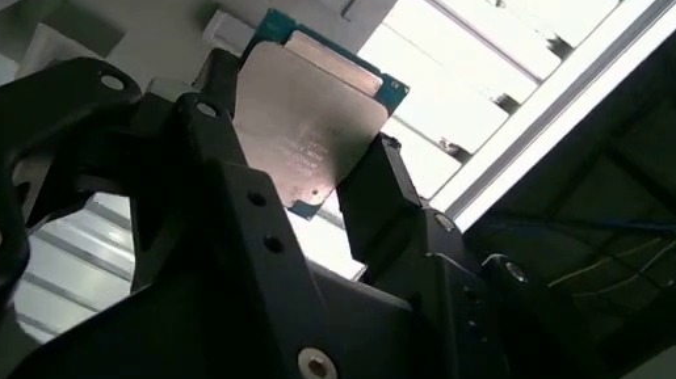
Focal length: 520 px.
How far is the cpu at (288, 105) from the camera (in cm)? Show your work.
True size ≈ 4.2 cm
Edges: (239, 70), (360, 156)
Apparent size = √((360 − 239)² + (156 − 70)²) = 148 px
Depth = focal length × true size ÷ apparent size = 520 × 4.2 ÷ 148 = 14.8 cm
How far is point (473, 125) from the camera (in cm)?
30.1
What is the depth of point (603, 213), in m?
1.269
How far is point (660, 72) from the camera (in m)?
1.108
